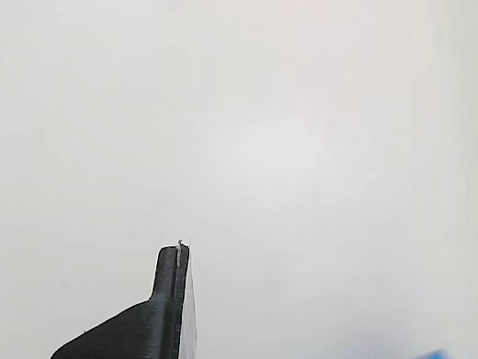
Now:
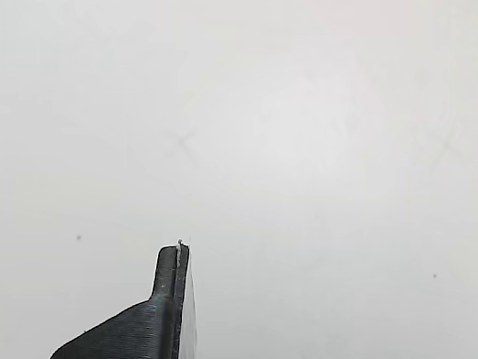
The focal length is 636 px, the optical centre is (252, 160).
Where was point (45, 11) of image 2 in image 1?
[47, 53]
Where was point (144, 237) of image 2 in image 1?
[135, 273]
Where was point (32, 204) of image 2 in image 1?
[33, 238]
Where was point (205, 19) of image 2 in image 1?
[197, 70]
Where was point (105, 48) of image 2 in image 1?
[103, 94]
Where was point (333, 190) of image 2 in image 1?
[308, 237]
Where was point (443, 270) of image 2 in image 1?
[407, 314]
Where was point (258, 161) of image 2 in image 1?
[240, 208]
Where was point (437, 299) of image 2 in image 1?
[399, 339]
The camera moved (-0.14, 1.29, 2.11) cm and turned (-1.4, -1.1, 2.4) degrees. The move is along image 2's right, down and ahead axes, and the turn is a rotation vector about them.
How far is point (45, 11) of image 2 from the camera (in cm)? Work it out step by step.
In image 1: (47, 53)
Lens distortion: too large to triangulate
Depth ≈ 25.6 cm
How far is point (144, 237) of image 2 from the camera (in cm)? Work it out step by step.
In image 1: (135, 273)
Lens distortion: too large to triangulate
Depth ≈ 22.1 cm
